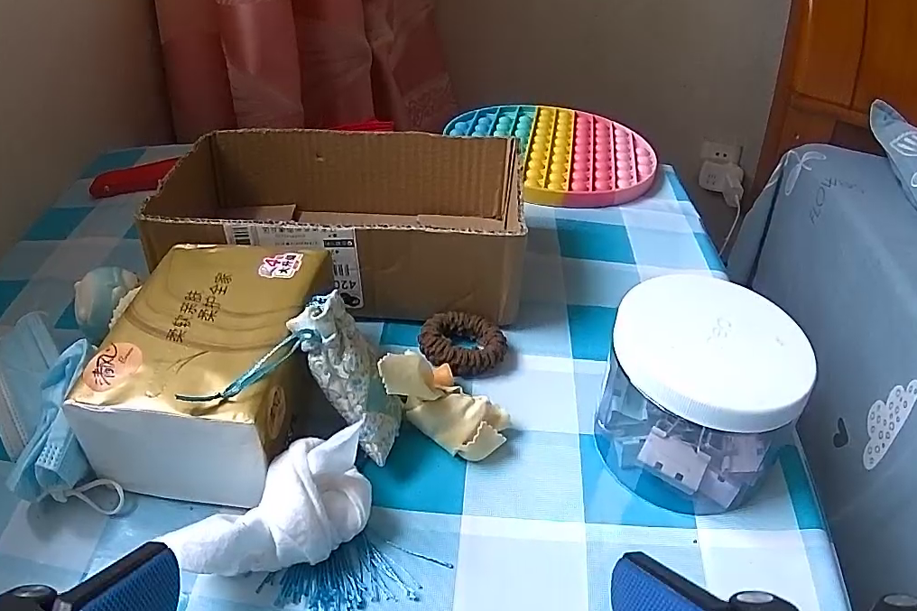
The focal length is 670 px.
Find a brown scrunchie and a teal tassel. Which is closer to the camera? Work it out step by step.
Brown scrunchie: pixel (443, 327), depth ≈ 37.8 cm
Teal tassel: pixel (357, 575), depth ≈ 27.9 cm
Compare the depths: 27.9 < 37.8
Closer to the camera: teal tassel
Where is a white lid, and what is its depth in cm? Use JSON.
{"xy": [703, 347], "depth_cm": 27.7}
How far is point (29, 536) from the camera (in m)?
0.291
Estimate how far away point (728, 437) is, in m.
0.261
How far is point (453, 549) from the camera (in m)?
0.288
